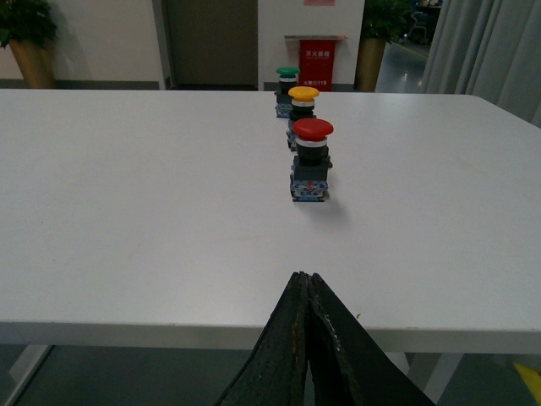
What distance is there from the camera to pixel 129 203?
34.1cm

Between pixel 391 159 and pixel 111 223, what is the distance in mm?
339

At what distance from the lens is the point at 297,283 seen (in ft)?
0.298

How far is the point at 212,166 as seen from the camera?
1.361 feet

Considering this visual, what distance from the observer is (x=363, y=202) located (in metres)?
0.342

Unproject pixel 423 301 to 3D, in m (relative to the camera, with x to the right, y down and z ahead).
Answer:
(0.108, 0.066, 0.235)

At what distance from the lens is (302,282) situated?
92mm

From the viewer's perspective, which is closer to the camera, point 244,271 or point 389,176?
point 244,271

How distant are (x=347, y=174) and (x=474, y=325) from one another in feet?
0.707

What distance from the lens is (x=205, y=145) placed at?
1.531ft

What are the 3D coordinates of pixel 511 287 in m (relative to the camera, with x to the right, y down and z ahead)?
(0.180, 0.060, 0.248)

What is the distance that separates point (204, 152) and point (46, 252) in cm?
22.6

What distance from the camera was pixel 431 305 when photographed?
0.233 metres

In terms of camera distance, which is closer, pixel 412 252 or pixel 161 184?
pixel 412 252

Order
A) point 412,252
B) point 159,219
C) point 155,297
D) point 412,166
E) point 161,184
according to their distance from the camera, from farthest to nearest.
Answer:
point 412,166, point 161,184, point 159,219, point 412,252, point 155,297

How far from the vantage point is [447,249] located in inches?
11.12

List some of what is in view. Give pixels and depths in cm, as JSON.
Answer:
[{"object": "yellow button", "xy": [303, 99], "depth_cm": 41.6}, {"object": "green-capped switch", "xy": [287, 78], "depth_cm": 53.8}, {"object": "red-capped switch", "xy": [312, 160], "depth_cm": 31.9}]

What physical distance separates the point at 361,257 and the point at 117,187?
26.9 centimetres
